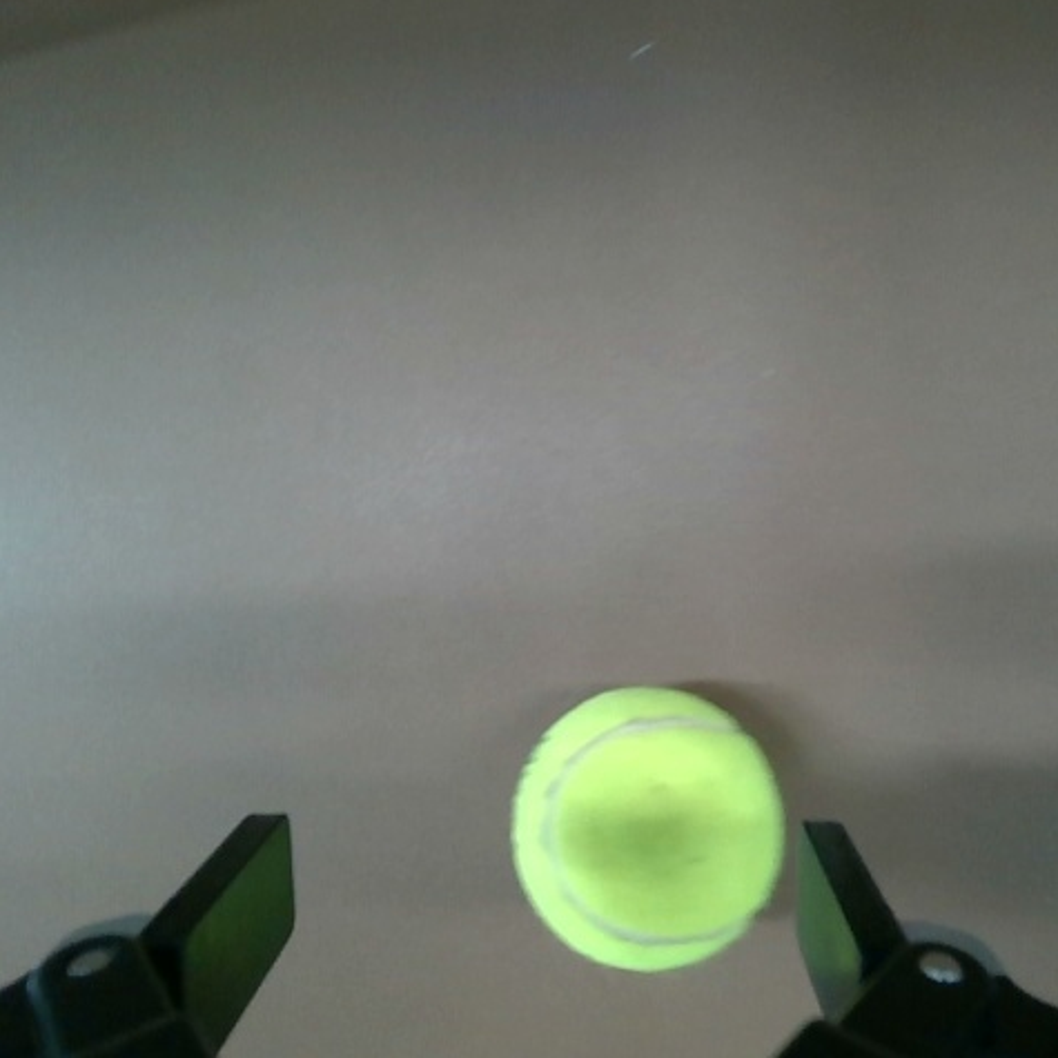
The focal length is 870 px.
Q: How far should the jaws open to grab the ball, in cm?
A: 7.0
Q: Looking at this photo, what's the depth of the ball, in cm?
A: 20.6
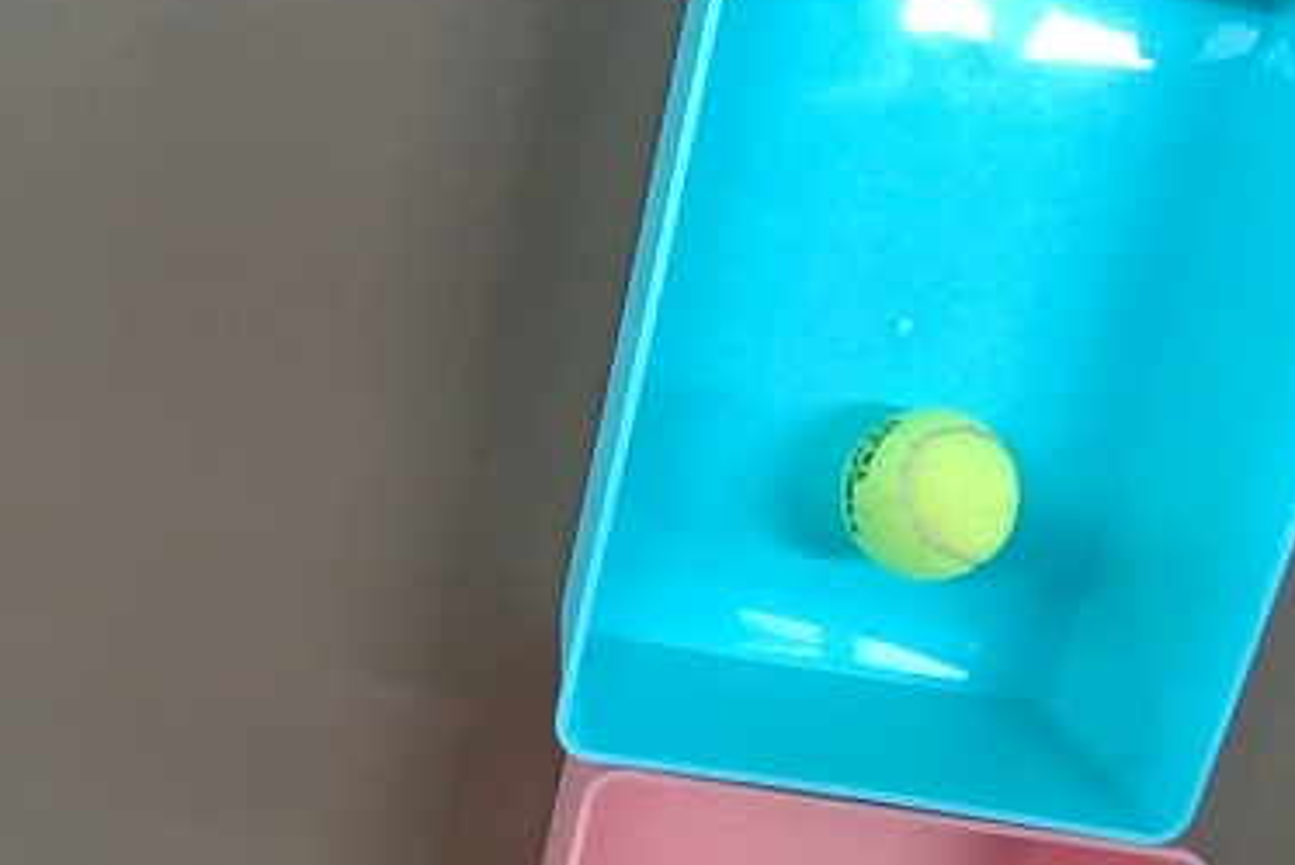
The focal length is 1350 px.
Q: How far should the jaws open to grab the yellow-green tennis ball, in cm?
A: 6.3
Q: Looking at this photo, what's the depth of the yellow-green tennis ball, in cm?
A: 49.7
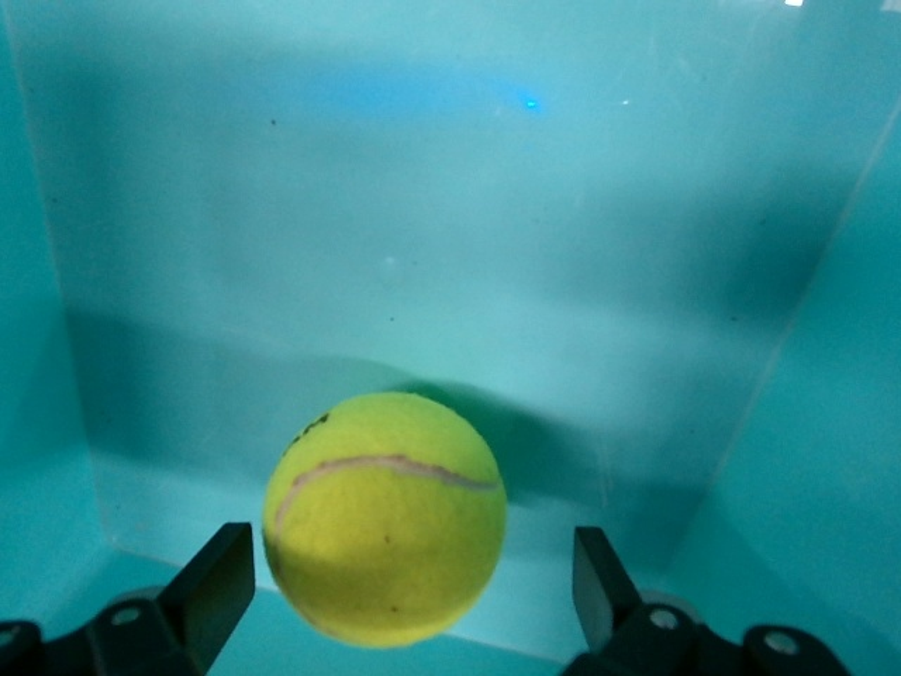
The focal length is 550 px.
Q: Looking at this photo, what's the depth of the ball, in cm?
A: 13.0
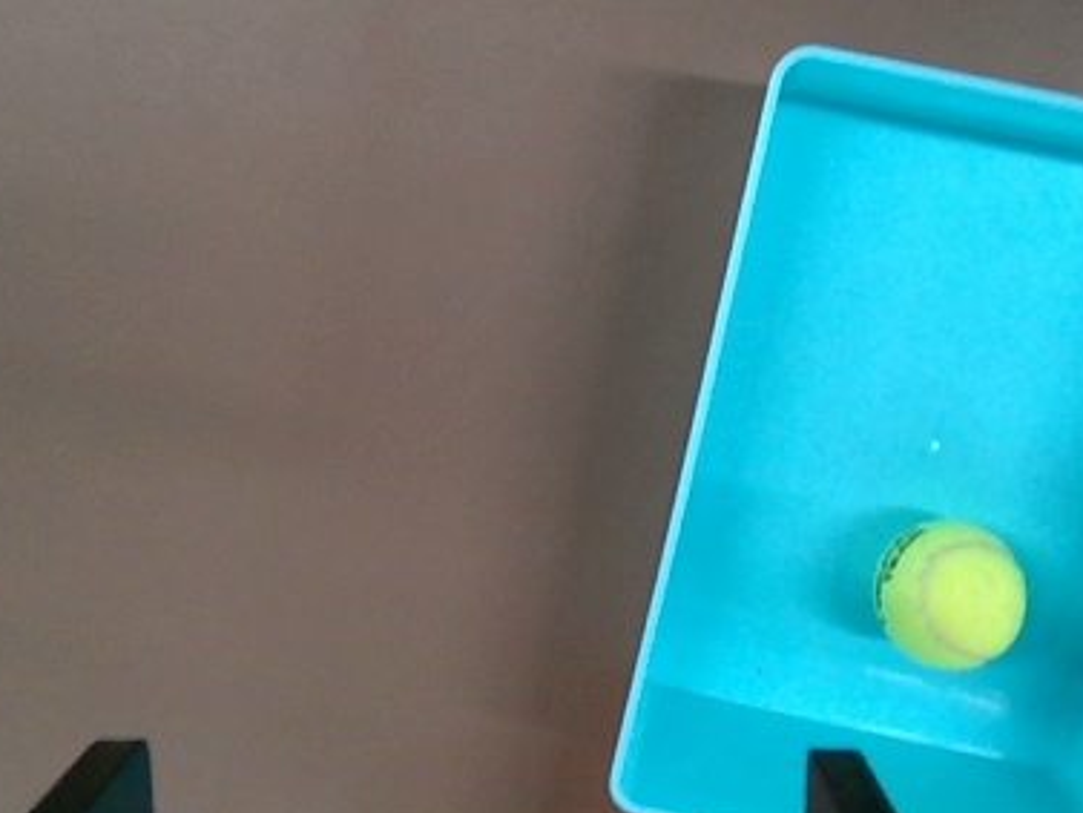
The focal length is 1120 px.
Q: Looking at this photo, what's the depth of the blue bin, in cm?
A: 51.2
